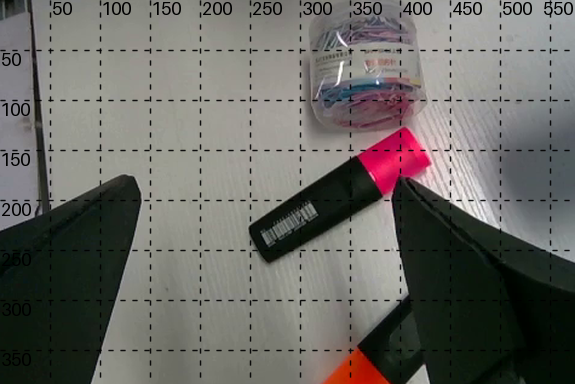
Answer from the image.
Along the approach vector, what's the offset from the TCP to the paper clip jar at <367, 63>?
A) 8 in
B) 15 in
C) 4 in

C

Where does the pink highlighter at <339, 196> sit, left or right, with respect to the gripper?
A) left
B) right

B

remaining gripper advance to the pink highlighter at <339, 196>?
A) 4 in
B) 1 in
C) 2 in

C

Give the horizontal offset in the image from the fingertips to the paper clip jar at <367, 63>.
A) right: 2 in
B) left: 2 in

A

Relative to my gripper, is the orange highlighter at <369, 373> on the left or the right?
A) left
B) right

B

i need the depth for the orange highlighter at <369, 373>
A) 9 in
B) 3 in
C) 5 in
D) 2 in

A

